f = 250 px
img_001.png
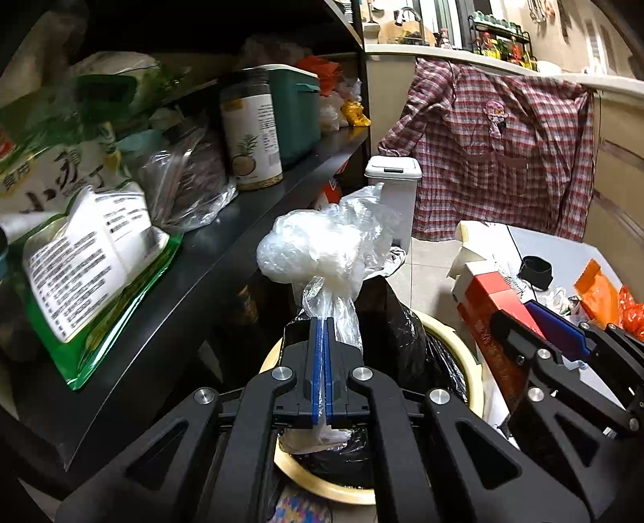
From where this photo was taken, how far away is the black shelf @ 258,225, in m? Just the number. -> 0.221
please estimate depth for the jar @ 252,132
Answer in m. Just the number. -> 0.249
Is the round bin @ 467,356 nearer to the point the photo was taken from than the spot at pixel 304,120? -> yes
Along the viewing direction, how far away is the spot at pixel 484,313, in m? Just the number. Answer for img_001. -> 0.127
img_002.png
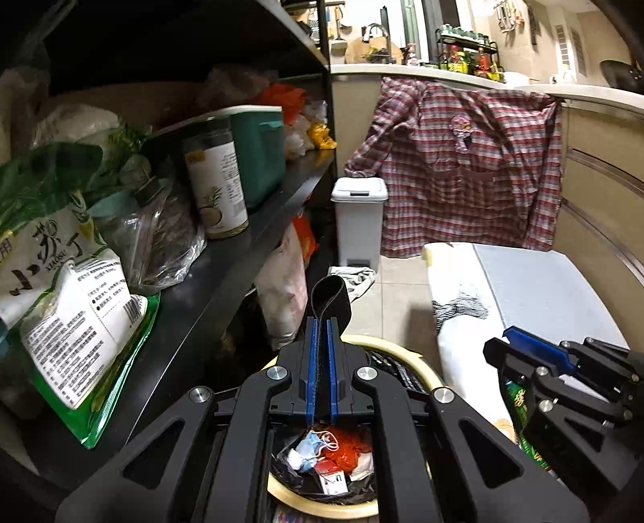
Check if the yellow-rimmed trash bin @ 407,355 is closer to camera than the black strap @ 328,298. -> no
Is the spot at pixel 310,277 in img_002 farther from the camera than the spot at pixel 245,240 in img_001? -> yes
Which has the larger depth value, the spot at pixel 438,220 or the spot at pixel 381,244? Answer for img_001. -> spot at pixel 438,220
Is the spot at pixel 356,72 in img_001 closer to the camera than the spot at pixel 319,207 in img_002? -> yes
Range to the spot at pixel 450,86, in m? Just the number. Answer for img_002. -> 0.719
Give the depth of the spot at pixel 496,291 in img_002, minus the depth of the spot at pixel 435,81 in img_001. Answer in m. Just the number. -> -0.285
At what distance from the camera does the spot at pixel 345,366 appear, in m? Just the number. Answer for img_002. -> 0.084
